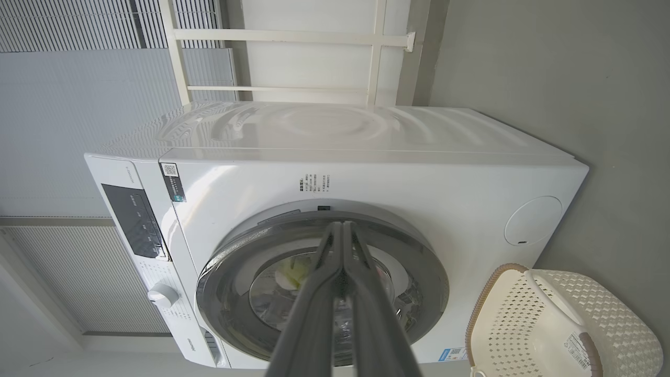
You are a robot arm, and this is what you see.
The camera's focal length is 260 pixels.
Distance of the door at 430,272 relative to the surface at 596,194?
31cm
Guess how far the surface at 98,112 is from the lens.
105cm
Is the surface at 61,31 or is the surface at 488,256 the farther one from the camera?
The surface at 61,31
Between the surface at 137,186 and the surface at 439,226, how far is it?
49cm
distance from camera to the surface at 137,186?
38cm
